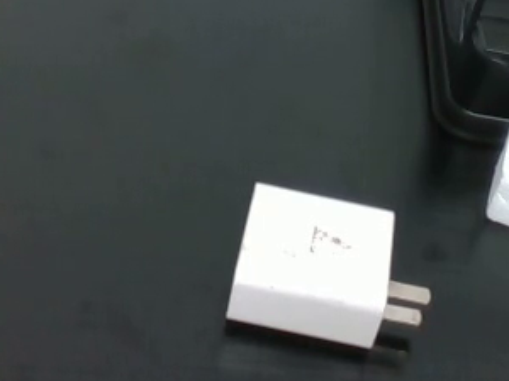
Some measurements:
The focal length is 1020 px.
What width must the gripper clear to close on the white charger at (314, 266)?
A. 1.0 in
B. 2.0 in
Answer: B
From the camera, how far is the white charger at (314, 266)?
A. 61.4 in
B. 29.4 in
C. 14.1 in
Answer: C
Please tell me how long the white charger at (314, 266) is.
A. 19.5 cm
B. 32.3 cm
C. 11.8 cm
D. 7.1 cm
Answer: D
